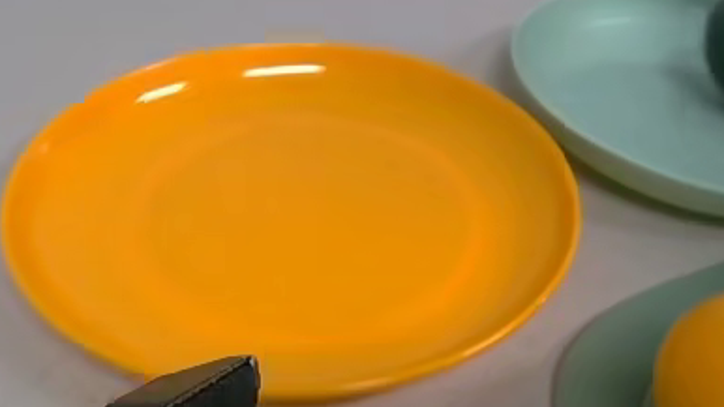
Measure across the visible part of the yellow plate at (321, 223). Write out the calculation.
Real size: about 18.5 cm
Edges: (2, 223), (578, 223)
Size in pixels = 578 - 2 = 576 px
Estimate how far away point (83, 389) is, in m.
0.209
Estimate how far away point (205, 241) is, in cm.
25.3
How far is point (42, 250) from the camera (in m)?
0.231
